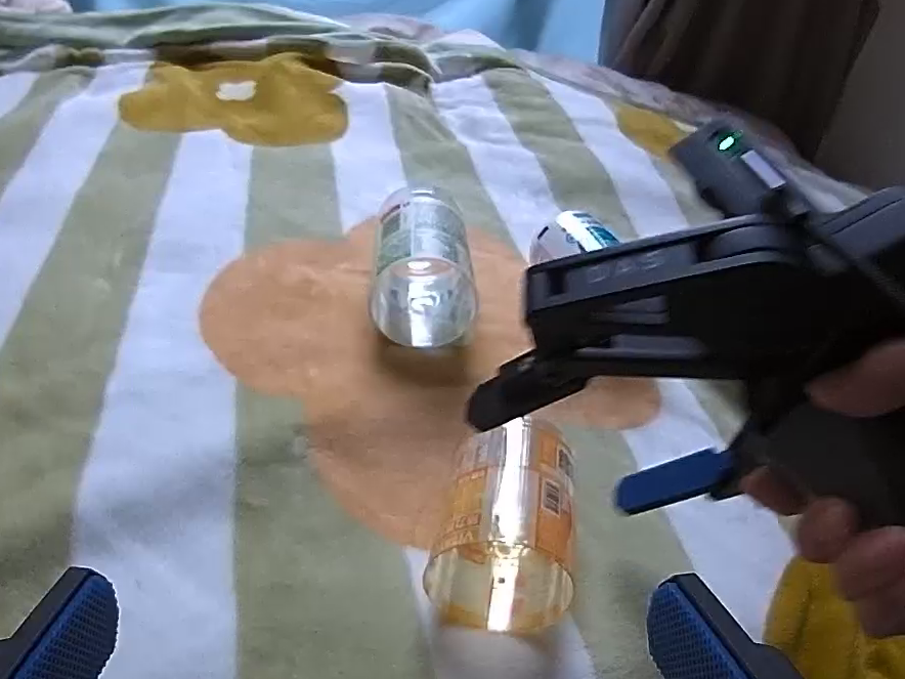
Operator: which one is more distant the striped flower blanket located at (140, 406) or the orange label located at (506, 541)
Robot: striped flower blanket
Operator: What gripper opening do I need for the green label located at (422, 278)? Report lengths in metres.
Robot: 0.064
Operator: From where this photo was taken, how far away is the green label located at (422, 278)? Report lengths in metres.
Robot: 0.378
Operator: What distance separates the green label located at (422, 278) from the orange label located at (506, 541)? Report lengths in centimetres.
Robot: 19.6
